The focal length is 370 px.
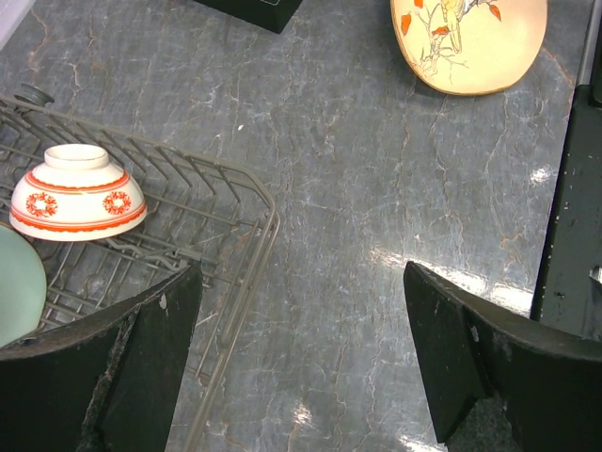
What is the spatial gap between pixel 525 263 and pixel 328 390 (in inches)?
9.20

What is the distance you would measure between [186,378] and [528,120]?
0.459 metres

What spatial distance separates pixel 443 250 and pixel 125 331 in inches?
13.51

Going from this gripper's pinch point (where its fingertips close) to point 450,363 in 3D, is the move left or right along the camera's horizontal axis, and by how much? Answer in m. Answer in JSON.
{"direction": "right", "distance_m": 0.041}

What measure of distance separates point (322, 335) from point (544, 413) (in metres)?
0.307

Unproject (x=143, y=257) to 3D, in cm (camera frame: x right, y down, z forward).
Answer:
(-17.1, 3.2, 38.5)

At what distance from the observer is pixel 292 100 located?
0.436 metres

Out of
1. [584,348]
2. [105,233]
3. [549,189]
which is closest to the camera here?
[584,348]

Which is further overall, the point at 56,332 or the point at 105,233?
the point at 105,233

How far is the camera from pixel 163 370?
0.360 ft

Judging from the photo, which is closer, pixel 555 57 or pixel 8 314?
pixel 8 314

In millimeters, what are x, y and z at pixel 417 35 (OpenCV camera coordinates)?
(124, -214, 409)

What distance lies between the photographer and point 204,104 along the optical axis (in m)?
0.441

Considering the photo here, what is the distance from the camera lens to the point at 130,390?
8.9cm

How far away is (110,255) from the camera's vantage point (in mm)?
393

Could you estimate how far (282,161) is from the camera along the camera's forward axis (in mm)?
415

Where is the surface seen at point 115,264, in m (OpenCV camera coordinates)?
(-0.204, 0.039, 0.390)

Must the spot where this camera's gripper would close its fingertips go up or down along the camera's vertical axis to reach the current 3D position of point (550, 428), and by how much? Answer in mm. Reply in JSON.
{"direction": "down", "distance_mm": 17}

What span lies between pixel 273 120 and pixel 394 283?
23.0 centimetres

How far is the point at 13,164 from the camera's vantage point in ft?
1.414

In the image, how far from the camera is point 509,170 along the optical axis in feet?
1.307

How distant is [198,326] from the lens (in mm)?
368

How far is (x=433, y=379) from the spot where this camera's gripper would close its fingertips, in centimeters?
6.1

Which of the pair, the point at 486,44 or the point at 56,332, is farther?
the point at 486,44

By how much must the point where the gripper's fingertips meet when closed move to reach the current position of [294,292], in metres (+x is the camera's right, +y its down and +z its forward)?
(-0.010, 0.047, 0.224)

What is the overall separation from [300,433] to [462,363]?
0.957 ft

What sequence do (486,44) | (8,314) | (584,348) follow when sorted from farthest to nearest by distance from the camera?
(486,44) → (8,314) → (584,348)
